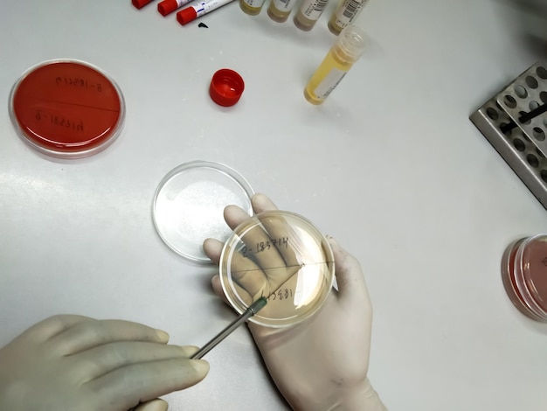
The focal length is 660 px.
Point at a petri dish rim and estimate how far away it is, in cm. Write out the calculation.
Location: (67, 152)
Opposite edges: (8, 100), (123, 124)
Size in pixels = √((123 - 8)² + (124 - 100)²) = 117 px
Physical size ≈ 9.0 cm
Depth = focal length · physical size / size in pixels = 660 · 9.0 / 117 = 50.8 cm
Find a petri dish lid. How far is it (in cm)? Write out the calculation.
Location: (277, 268)
Opposite edges: (233, 230), (321, 305)
Size in pixels = √((321 - 233)² + (305 - 230)²) = 116 px
Physical size ≈ 8.5 cm
Depth = focal length · physical size / size in pixels = 660 · 8.5 / 116 = 48.4 cm
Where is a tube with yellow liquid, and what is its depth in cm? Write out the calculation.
Location: (335, 64)
Opposite edges: (309, 101), (361, 29)
Size in pixels = √((361 - 309)² + (101 - 29)²) = 89 px
Physical size ≈ 7.4 cm
Depth = focal length · physical size / size in pixels = 660 · 7.4 / 89 = 54.9 cm
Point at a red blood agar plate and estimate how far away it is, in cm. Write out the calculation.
Location: (66, 108)
Opposite edges: (10, 99), (124, 118)
Size in pixels = √((124 - 10)² + (118 - 99)²) = 116 px
Physical size ≈ 8.9 cm
Depth = focal length · physical size / size in pixels = 660 · 8.9 / 116 = 50.6 cm
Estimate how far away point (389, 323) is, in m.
0.535
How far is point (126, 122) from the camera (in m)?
0.524
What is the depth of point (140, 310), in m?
0.479
